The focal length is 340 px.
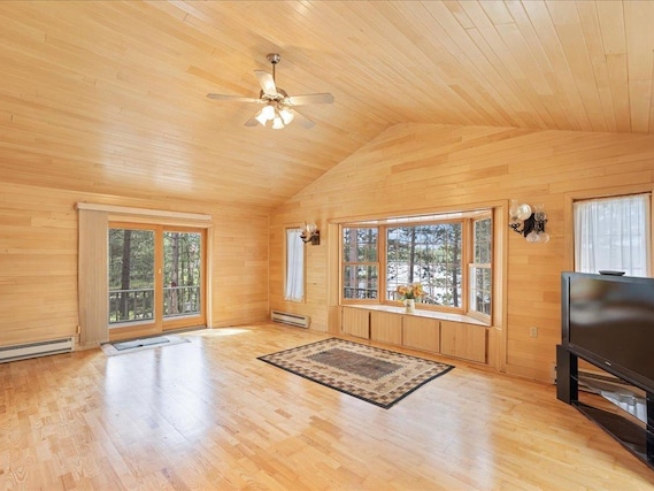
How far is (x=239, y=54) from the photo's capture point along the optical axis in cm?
317

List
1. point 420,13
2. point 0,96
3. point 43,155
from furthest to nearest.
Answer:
point 43,155 → point 0,96 → point 420,13

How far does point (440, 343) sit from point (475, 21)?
3.98m

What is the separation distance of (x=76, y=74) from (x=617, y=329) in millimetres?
5058

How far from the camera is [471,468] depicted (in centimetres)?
228

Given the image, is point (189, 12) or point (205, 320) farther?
point (205, 320)

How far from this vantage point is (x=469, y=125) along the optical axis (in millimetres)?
4388

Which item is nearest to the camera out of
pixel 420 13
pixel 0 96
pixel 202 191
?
pixel 420 13

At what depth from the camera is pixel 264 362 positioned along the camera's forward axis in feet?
14.8

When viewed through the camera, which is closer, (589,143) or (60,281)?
(589,143)

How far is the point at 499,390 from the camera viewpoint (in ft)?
11.7

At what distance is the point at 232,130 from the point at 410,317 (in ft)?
12.0

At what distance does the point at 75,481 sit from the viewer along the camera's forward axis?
2.17 meters

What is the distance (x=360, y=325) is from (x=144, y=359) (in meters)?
3.25

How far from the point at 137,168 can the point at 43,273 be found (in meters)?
2.00

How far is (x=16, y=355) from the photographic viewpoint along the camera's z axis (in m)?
4.64

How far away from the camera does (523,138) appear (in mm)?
3968

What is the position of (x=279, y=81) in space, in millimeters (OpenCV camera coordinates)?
(-497, -1741, 3630)

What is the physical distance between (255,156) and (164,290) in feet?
10.1

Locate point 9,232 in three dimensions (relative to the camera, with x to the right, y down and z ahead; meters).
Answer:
(-4.23, -0.17, 4.64)

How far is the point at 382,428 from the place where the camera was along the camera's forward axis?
2.81m

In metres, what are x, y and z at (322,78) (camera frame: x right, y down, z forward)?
(-0.05, -1.76, 3.61)

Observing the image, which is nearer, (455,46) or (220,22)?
(455,46)
